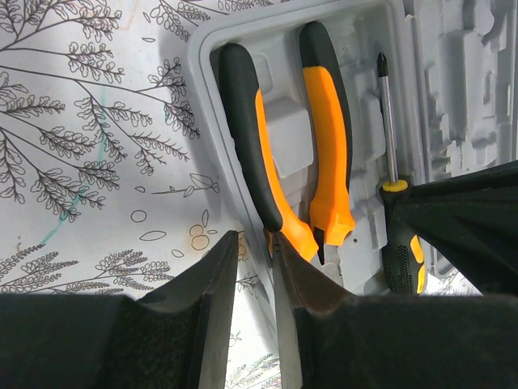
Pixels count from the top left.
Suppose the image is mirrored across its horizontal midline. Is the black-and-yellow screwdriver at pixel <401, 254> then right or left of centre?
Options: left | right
right
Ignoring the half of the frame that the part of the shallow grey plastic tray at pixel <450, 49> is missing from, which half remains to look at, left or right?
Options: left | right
right
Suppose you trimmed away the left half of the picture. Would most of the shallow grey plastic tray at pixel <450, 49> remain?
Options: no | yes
yes
